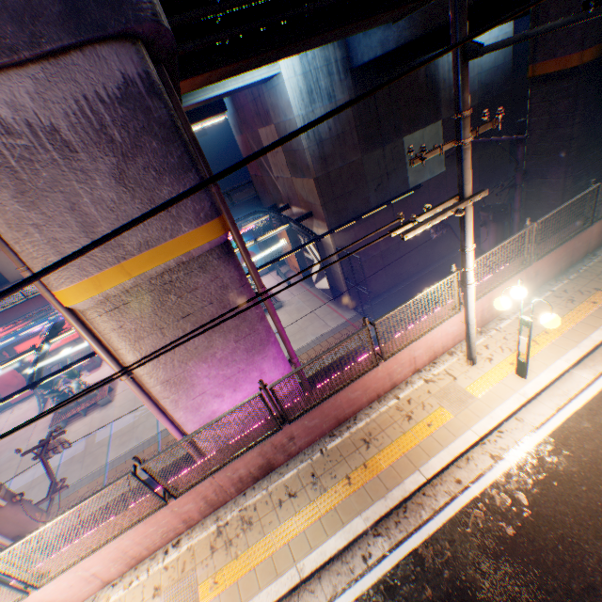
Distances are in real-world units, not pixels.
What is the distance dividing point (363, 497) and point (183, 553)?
372 cm

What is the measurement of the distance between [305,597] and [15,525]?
7.63 meters

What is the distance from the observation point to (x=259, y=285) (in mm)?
7602

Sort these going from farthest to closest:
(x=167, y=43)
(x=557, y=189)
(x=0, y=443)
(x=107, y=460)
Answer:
(x=0, y=443) > (x=107, y=460) > (x=557, y=189) > (x=167, y=43)

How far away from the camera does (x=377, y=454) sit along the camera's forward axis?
20.6ft

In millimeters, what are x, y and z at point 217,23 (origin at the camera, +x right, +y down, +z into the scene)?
(-2200, -7344, 7953)

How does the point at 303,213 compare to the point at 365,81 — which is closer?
the point at 365,81

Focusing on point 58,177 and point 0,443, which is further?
point 0,443

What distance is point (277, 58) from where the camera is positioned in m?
10.0

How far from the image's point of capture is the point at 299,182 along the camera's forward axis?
59.0 ft

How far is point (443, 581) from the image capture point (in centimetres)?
463

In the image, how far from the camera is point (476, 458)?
5828mm

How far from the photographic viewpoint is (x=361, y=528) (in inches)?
210

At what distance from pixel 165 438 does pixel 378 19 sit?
68.9ft

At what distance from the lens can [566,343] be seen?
6.96m

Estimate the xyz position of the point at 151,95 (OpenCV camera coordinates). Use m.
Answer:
(-2.33, -3.22, 4.71)

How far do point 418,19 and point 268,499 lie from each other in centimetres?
1587

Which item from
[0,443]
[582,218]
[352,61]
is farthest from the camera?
[0,443]

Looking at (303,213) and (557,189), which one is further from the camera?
(303,213)

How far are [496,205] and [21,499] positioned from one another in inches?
666

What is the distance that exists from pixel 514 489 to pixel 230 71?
1247 cm

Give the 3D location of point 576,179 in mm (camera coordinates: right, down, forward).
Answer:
(9333, -4132, 10211)

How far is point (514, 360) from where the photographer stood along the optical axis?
7039 millimetres
